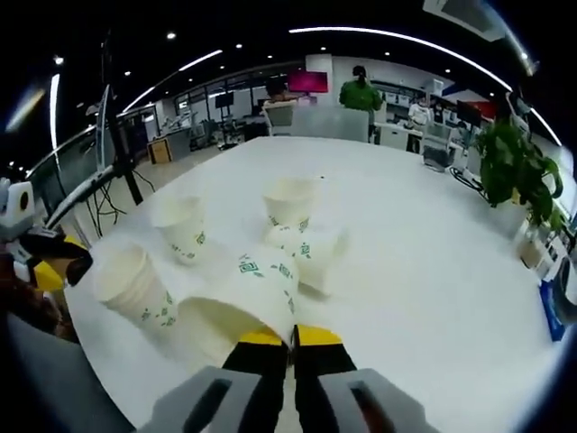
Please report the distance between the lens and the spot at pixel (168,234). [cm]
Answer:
21.0 centimetres
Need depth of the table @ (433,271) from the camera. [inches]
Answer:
8.5 inches
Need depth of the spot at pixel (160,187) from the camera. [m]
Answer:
2.389 metres
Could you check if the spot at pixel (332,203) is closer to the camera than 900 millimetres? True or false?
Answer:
true
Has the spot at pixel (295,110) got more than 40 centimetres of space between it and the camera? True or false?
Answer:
true
